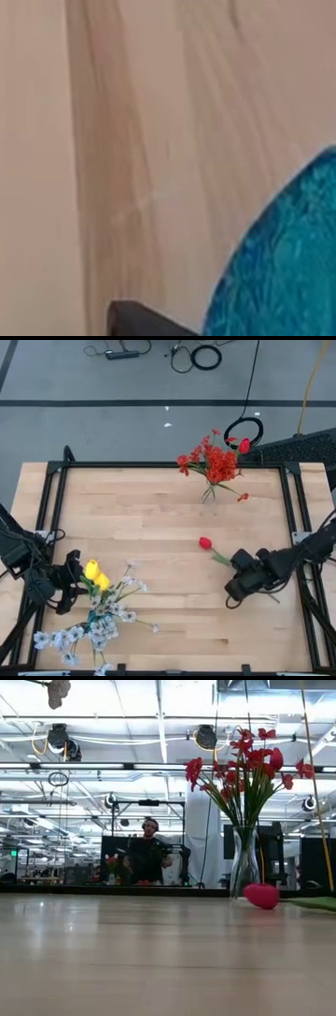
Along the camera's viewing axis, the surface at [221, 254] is 26cm out.
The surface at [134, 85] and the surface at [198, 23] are 5cm apart.
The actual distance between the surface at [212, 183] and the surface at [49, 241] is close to 7cm.
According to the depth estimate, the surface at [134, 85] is 28cm from the camera.
